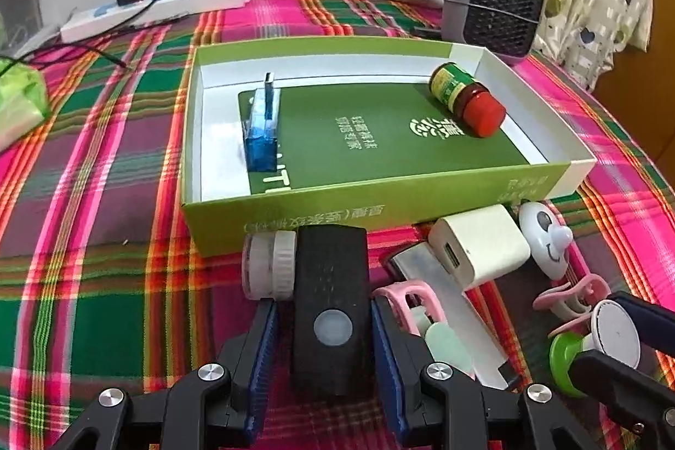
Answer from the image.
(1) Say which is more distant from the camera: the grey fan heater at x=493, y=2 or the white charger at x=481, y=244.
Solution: grey fan heater
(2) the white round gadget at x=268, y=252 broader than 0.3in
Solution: Yep
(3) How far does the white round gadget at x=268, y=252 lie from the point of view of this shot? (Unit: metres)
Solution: 0.120
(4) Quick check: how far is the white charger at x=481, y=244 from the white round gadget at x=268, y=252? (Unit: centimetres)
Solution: 8.8
